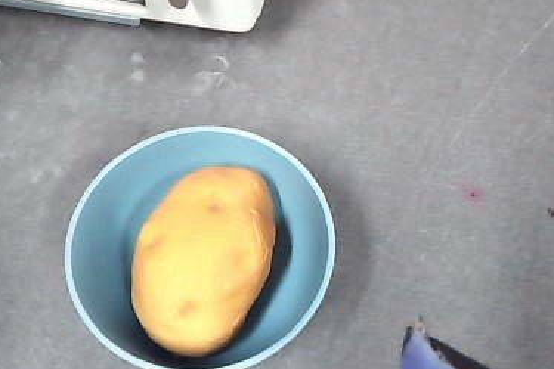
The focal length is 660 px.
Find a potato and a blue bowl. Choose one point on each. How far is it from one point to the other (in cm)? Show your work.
Potato: pixel (206, 239), depth ~ 29.4 cm
Blue bowl: pixel (117, 202), depth ~ 32.9 cm
Gap across the image ~ 4.6 cm
Depth gap = 32.9 - 29.4 = 3.5 cm
Total distance = sqrt(gap across the image**2 + depth gap**2) = sqrt(4.6**2 + 3.5**2) = 5.8 cm
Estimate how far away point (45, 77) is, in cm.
41.5
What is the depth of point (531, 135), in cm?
35.4
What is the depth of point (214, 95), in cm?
39.4
